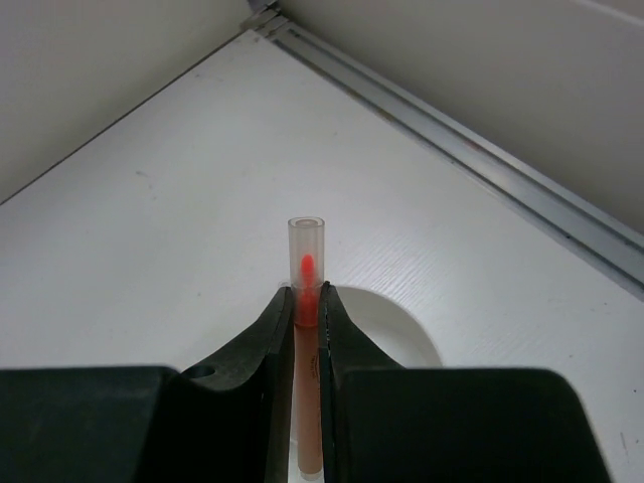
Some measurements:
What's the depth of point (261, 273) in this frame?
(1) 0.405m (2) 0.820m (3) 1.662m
(1) 0.405m
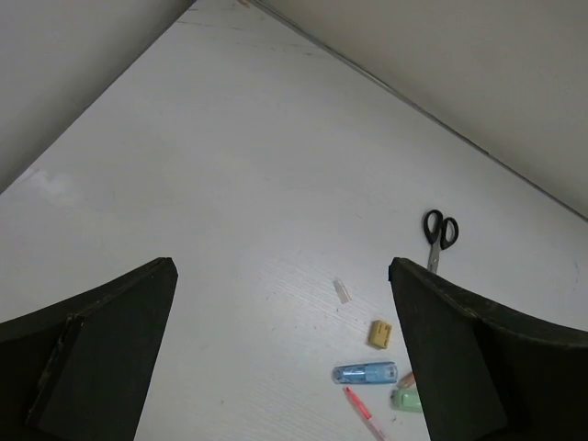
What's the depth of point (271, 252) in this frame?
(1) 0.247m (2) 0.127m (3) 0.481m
(3) 0.481m
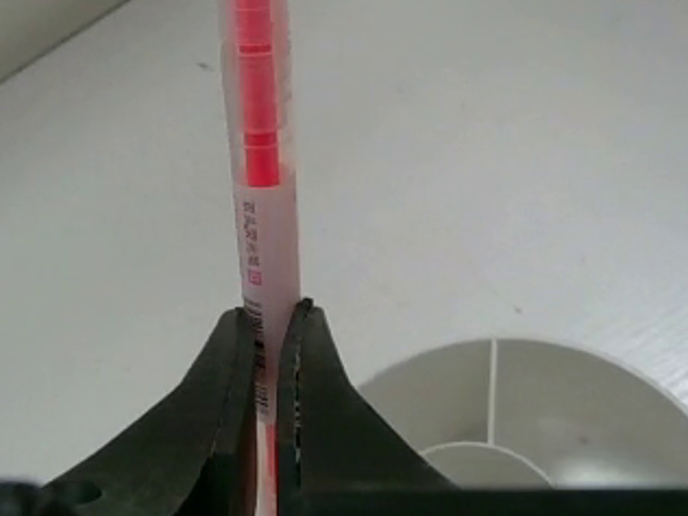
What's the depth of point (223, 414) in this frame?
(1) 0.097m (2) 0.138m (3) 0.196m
(1) 0.097m
